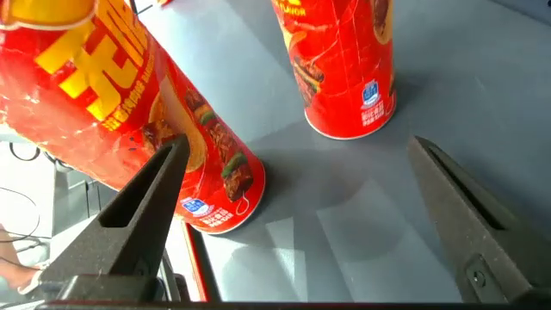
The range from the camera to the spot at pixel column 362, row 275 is 0.16 metres.
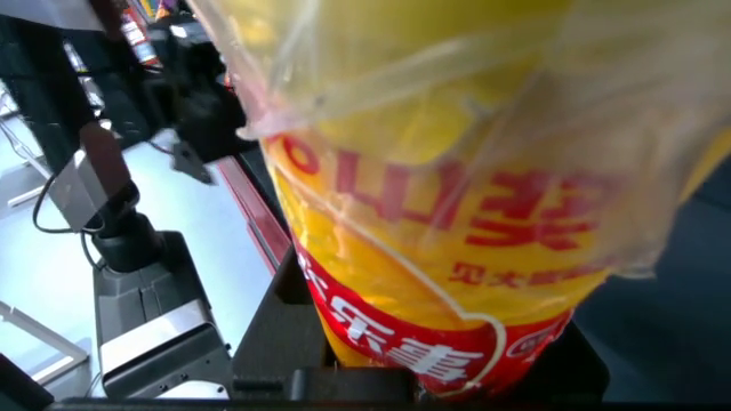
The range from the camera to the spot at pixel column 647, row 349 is 0.24 metres.
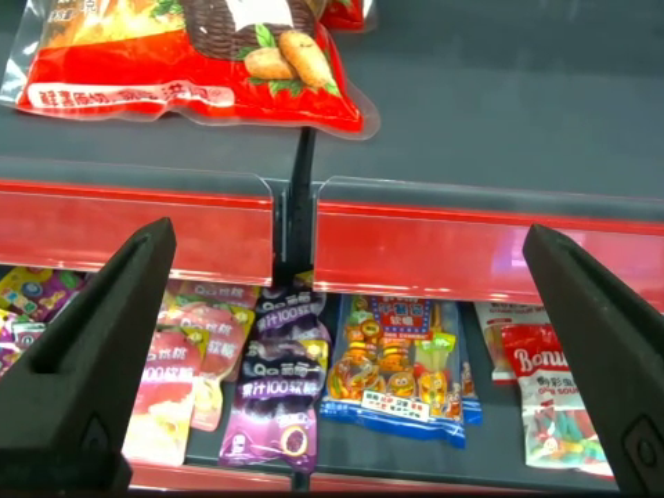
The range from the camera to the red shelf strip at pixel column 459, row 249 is 0.21 metres.
